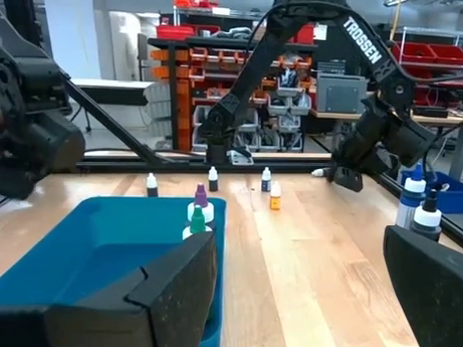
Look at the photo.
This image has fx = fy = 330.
Suppose the image is cut in two down the middle and only the left piece is saved. Is the small bottle at (426, 222) in the saved piece?

no

As seen from the camera, a string stretched from the gripper to the small bottle at (426, 222) would run in which direction, right or left?

right

